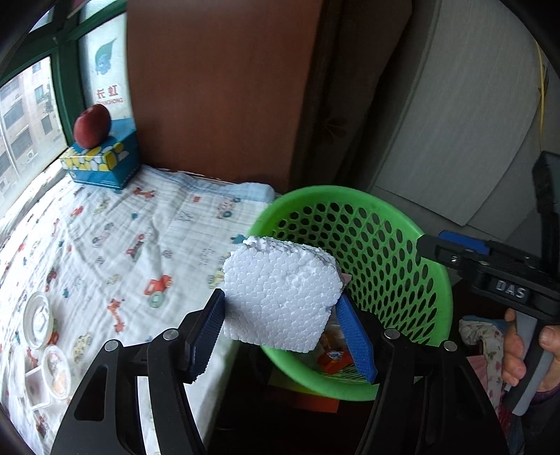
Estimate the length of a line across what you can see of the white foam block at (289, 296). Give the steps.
Real size ≈ 6.1 cm
Opposite edges: (222, 282), (333, 306)
Apparent size = sqrt((333 - 222)^2 + (306 - 282)^2) = 114 px
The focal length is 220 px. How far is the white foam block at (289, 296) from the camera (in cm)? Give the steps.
Distance = focal length * real size / apparent size = 220 * 6.1 / 114 = 11.8 cm
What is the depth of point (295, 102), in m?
0.230
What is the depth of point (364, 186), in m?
0.591
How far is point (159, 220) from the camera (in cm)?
29.1
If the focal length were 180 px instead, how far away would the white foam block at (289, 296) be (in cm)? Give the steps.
Distance = focal length * real size / apparent size = 180 * 6.1 / 114 = 9.6 cm
